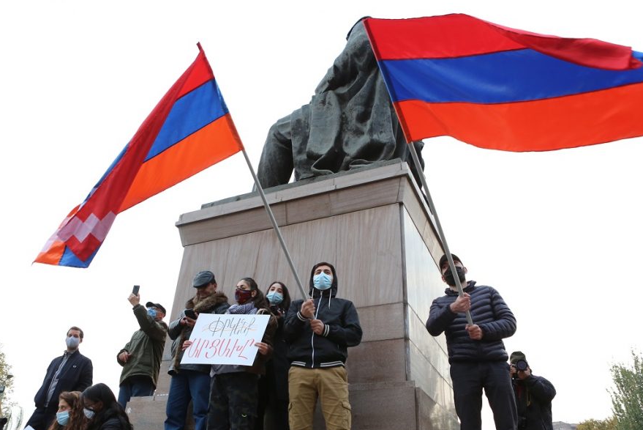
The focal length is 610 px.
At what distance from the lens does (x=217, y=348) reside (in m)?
5.24

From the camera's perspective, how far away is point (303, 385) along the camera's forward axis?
482 centimetres

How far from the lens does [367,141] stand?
25.5 feet

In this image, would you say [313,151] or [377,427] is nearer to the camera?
[377,427]

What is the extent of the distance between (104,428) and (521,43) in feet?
15.0

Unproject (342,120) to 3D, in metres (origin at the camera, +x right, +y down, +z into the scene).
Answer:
(0.29, -1.28, 8.32)

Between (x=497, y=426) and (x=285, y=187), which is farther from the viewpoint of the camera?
(x=285, y=187)

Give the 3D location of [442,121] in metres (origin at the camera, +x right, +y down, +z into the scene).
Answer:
(0.98, -0.76, 5.01)

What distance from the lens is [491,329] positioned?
16.3 ft

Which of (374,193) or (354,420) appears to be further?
(374,193)

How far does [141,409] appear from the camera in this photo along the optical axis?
622 centimetres

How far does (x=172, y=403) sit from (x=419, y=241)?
126 inches

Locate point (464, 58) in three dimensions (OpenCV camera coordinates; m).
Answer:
(1.21, -1.32, 5.21)

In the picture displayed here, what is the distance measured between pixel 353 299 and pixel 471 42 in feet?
8.76

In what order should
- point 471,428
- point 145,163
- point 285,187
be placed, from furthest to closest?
point 285,187 → point 145,163 → point 471,428

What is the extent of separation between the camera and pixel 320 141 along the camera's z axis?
8.11 m

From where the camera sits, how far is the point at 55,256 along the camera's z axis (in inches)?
225

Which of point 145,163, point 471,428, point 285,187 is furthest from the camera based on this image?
point 285,187

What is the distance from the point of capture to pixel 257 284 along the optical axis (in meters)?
6.41

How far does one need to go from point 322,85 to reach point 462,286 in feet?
14.2

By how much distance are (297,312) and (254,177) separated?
1.22m

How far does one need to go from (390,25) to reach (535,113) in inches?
56.0

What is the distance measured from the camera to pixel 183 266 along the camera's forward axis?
7.58 meters
